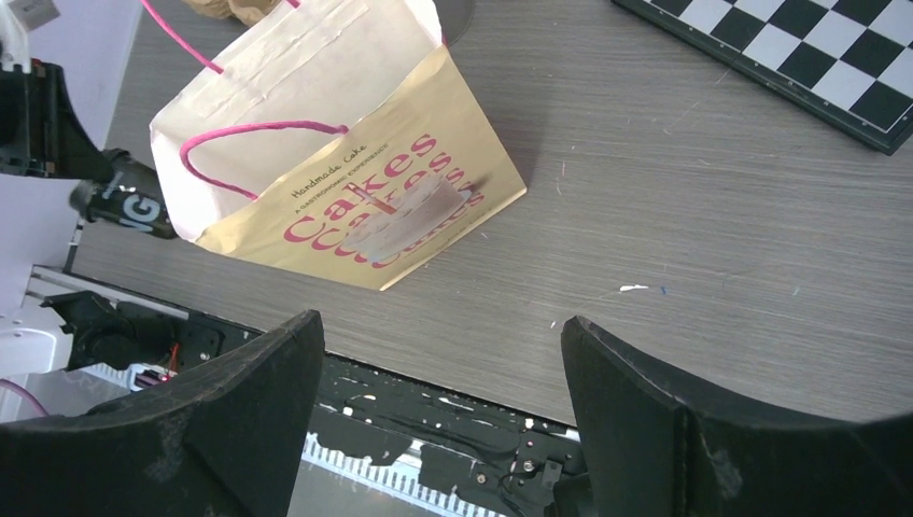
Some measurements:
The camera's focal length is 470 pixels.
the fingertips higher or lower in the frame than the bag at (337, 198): Lower
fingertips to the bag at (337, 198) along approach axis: 0.17 m
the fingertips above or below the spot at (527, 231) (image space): Below
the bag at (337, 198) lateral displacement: Left by 0.08 m
